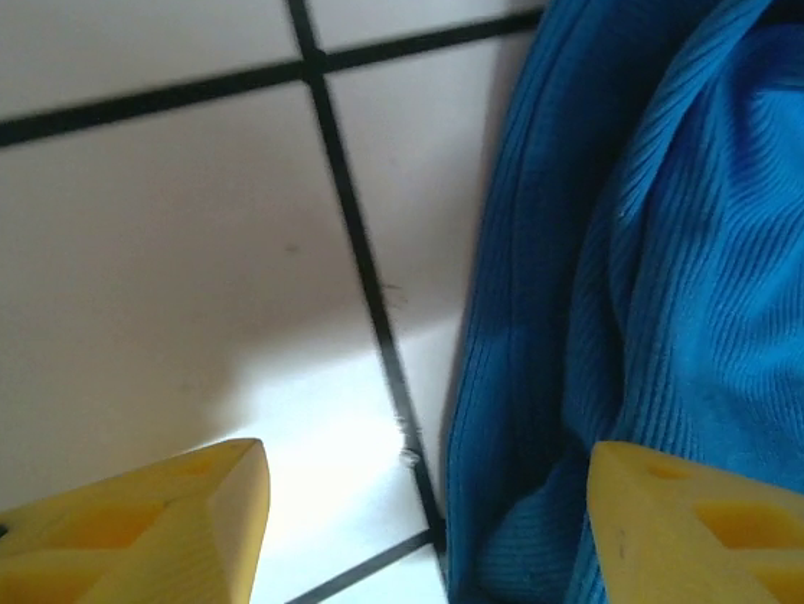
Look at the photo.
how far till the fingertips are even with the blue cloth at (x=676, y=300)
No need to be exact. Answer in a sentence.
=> The forward distance from the fingertips along the tool axis to the blue cloth at (x=676, y=300) is 2 cm.
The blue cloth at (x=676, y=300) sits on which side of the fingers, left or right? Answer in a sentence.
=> Measured against the claw, the blue cloth at (x=676, y=300) lies right.
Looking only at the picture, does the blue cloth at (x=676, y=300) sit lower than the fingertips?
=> No.
